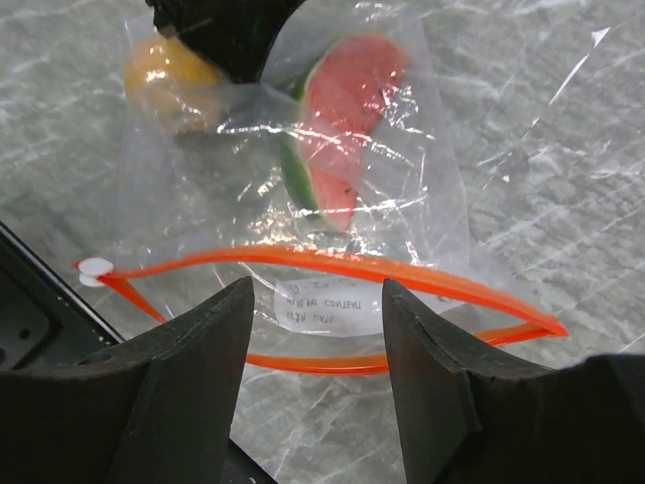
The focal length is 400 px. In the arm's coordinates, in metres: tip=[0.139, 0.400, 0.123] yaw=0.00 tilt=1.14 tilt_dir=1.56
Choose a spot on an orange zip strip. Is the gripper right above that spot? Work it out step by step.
Orange zip strip: at (366, 267)
Spot straight below the gripper: (317, 311)
Offset right in the picture: about 0.025 m
Offset up in the picture: about 0.018 m
Picture right, in the arm's axes = (cos(yaw), sin(yaw)) = (cos(0.00), sin(0.00)) = (1.000, 0.000)
Picture up, in the arm's axes = (-sin(yaw), cos(yaw)) = (0.000, 1.000)
Move = offset right * picture right + offset up * picture up = 0.025 * (1.000, 0.000) + 0.018 * (0.000, 1.000) = (0.025, 0.018) m
New position = tip + move = (0.139, 0.400) + (0.025, 0.018) = (0.164, 0.418) m
Length of the move = sqrt(0.025^2 + 0.018^2) = 0.031 m
Lined up (within 0.02 m)? 0.031 >= 0.02, so no
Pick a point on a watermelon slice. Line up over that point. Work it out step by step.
Watermelon slice: at (346, 93)
Spot straight below the gripper: (317, 311)
Offset right in the picture: about 0.019 m
Offset up in the picture: about 0.156 m
Picture right, in the arm's axes = (cos(yaw), sin(yaw)) = (cos(0.00), sin(0.00)) = (1.000, 0.000)
Picture up, in the arm's axes = (-sin(yaw), cos(yaw)) = (0.000, 1.000)
Move = offset right * picture right + offset up * picture up = 0.019 * (1.000, 0.000) + 0.156 * (0.000, 1.000) = (0.019, 0.156) m
New position = tip + move = (0.139, 0.400) + (0.019, 0.156) = (0.158, 0.556) m
Length of the move = sqrt(0.019^2 + 0.156^2) = 0.157 m
Lined up to begin with (within 0.02 m)? 0.157 >= 0.02, so no
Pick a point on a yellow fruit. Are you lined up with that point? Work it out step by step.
Yellow fruit: at (168, 81)
Spot straight below the gripper: (317, 311)
Offset right in the picture: about -0.097 m
Offset up in the picture: about 0.143 m
Picture right, in the arm's axes = (cos(yaw), sin(yaw)) = (cos(0.00), sin(0.00)) = (1.000, 0.000)
Picture up, in the arm's axes = (-sin(yaw), cos(yaw)) = (0.000, 1.000)
Move = offset right * picture right + offset up * picture up = -0.097 * (1.000, 0.000) + 0.143 * (0.000, 1.000) = (-0.097, 0.143) m
New position = tip + move = (0.139, 0.400) + (-0.097, 0.143) = (0.042, 0.543) m
Length of the move = sqrt((-0.097)^2 + 0.143^2) = 0.173 m
Lined up (within 0.02 m)? 0.173 >= 0.02, so no
